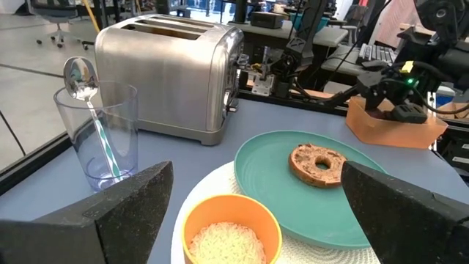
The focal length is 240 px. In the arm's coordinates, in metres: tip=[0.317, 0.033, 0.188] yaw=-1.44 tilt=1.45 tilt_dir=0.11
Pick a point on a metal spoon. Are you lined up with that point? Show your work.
Metal spoon: at (81, 77)
Going straight down, the gripper lands: below the image
Error right in the image ≈ -0.190 m
Error up in the image ≈ 0.184 m
Image right, in the arm's axes = (cos(yaw), sin(yaw)) = (cos(-1.44), sin(-1.44)) = (0.130, -0.991)
Image up, in the arm's axes = (-sin(yaw), cos(yaw)) = (0.991, 0.130)
Move = error right · image right + error up · image up = -0.190 · (0.130, -0.991) + 0.184 · (0.991, 0.130) = (0.158, 0.212) m
New position = tip + move = (0.317, 0.033) + (0.158, 0.212) = (0.475, 0.245) m
Length of the move = √(0.158² + 0.212²) = 0.264 m
Lined up (within 0.02 m)? 0.264 ≥ 0.02, so no
